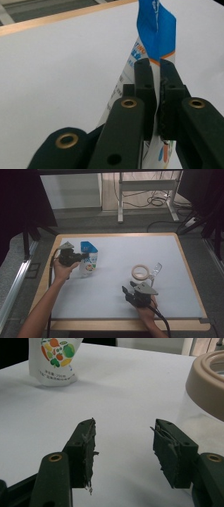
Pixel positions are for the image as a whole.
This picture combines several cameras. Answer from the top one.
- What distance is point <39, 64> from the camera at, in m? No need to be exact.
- 0.27 m
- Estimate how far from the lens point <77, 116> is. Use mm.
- 227 mm
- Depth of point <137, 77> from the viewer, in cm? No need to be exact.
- 9 cm
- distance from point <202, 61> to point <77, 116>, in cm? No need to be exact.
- 23 cm
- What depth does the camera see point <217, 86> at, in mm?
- 283 mm
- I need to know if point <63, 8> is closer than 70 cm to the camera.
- no
